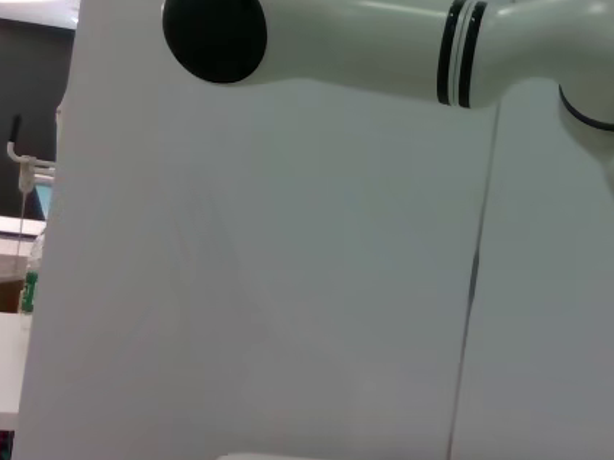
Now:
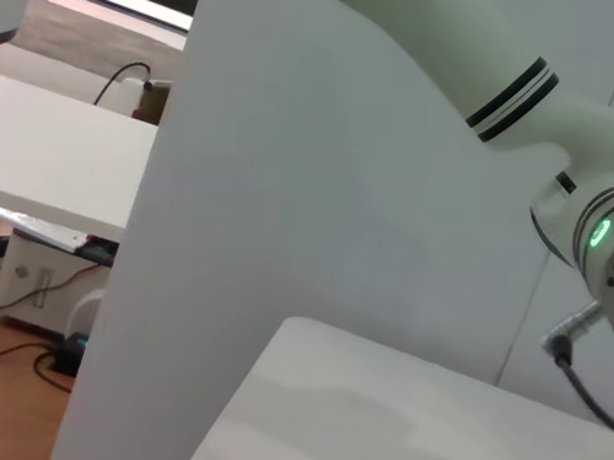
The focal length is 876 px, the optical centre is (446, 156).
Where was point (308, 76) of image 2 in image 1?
[190, 200]
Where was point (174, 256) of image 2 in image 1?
[79, 426]
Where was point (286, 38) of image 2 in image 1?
[159, 167]
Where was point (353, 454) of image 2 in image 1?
out of view
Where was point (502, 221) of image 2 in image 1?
[418, 300]
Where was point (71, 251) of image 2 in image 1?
out of view
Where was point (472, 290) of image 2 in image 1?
[403, 379]
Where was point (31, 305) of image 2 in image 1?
out of view
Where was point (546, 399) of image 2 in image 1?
out of view
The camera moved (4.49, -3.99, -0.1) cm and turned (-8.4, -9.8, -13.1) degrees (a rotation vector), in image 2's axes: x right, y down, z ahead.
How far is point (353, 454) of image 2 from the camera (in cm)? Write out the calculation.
In image 1: out of view, so can't triangulate
Estimated depth ≈ 61.5 cm
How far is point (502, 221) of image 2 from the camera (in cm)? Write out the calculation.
In image 1: (418, 300)
Lens distortion: small
Corrected for the turn = (418, 300) rotated by (8.4, 9.8, 13.1) degrees = (550, 179)
Disparity in x = 550 - 502 = 48 px
Pixels from centre = 550 - 446 = 104 px
Depth = (focal length · move right - pixels from centre · move ahead) / disparity = (876 · 4.49 - 104 · (-0.1)) / 48 = (3933.24 - (-10.4)) / 48 = 3943.64 / 48 = 82.2 cm
